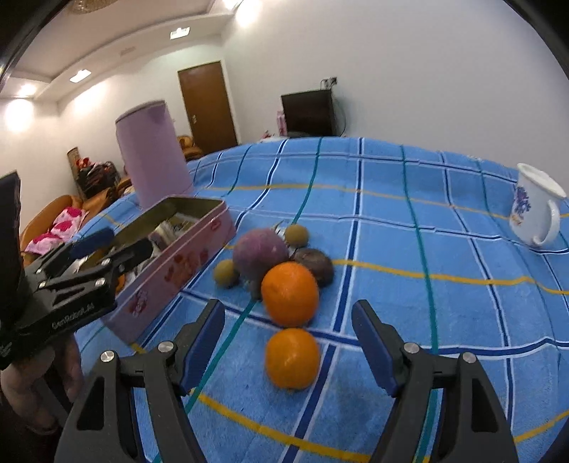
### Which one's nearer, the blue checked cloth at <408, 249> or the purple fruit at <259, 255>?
The purple fruit is the nearer one.

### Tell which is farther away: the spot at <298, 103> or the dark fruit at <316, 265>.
Looks like the spot at <298, 103>.

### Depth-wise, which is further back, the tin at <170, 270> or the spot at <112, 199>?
Probably the spot at <112, 199>.

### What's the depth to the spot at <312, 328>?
I'd say 16 centimeters.

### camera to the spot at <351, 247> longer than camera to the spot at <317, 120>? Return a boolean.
false

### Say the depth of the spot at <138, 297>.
Depth: 17 centimeters.

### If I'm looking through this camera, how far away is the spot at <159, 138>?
Approximately 34 centimeters.

